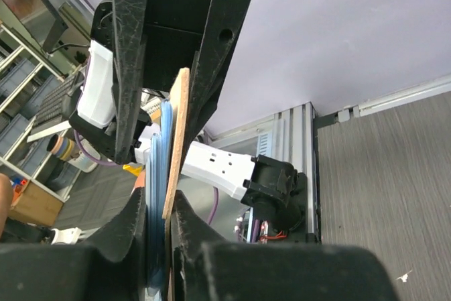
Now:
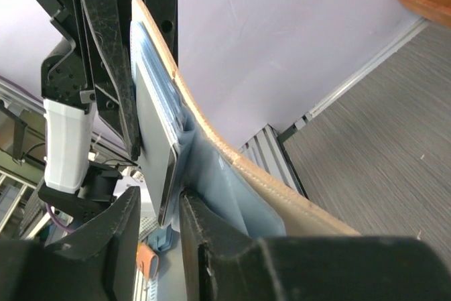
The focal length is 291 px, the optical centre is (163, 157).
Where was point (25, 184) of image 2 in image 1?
[41, 63]
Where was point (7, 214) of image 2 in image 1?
[18, 88]
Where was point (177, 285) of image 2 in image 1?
hidden
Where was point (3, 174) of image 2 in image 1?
[21, 45]
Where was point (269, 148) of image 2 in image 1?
[301, 127]
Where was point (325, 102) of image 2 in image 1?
[380, 102]
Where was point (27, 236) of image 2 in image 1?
[40, 131]
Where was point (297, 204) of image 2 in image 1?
moved
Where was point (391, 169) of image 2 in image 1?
[415, 203]
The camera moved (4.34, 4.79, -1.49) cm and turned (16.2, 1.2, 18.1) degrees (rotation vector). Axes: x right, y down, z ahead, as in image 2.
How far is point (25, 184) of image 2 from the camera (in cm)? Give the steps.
Match in image 1: (41, 63)
Lens distortion: small
Corrected for the turn = (41, 63) rotated by (-16.2, -1.2, -18.1) degrees = (28, 188)
Disparity in y = 188 - 184 = 4 px, too small to triangulate
Estimated depth ~ 404.6 cm
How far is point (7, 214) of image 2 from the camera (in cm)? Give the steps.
Match in image 1: (18, 88)
Lens distortion: small
Corrected for the turn = (18, 88) rotated by (-16.2, -1.2, -18.1) degrees = (10, 219)
Disparity in y = 219 - 214 = 5 px, too small to triangulate
Estimated depth ~ 367.4 cm
